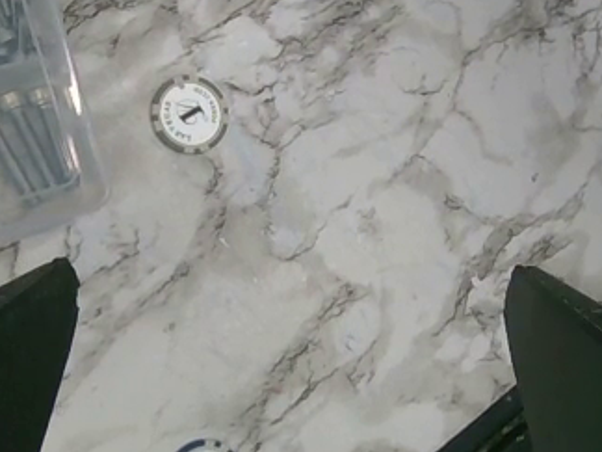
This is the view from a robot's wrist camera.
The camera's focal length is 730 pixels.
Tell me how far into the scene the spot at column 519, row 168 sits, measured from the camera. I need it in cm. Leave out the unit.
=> 46.6
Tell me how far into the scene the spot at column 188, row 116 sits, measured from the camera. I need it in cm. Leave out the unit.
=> 36.8
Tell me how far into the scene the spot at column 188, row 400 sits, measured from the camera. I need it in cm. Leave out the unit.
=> 36.9
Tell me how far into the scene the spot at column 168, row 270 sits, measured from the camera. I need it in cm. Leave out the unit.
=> 36.6
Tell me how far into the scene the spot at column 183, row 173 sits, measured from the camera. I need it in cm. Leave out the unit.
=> 37.0
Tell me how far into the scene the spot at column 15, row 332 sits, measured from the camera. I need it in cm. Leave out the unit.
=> 12.4
